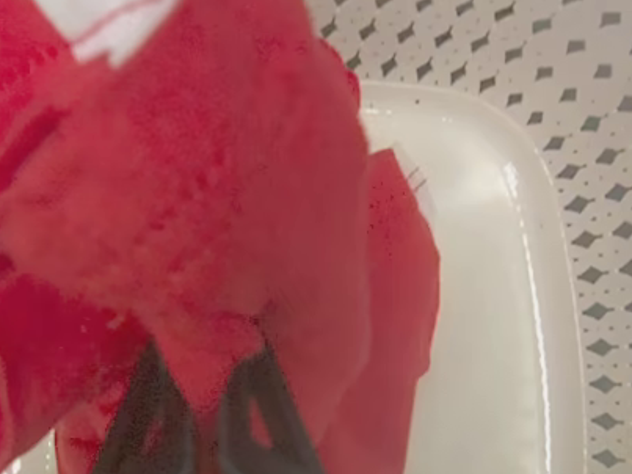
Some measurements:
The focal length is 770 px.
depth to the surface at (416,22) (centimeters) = 24.0
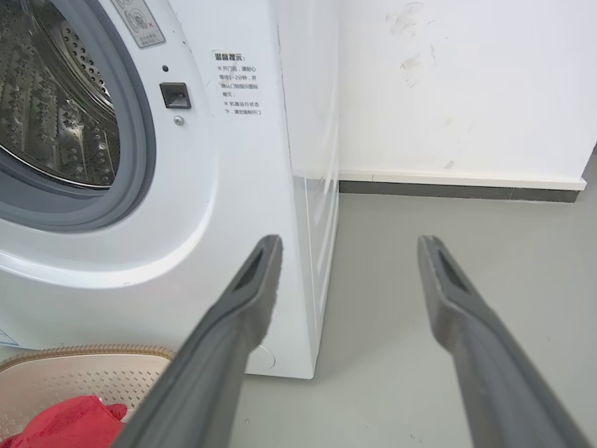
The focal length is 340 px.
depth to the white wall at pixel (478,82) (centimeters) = 76.7
